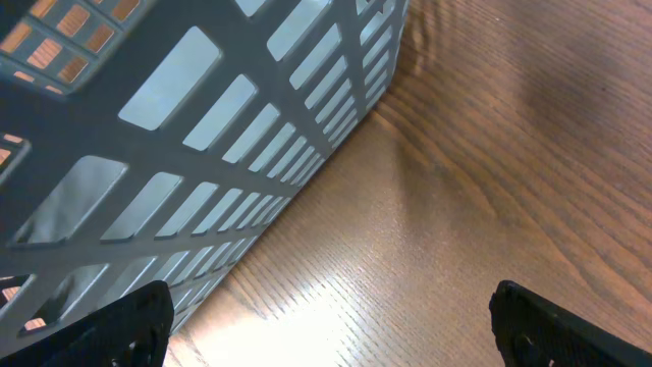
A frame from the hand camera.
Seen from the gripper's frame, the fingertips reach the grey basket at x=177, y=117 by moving 3.6 centimetres to the left, 5.1 centimetres up and 0.9 centimetres forward.
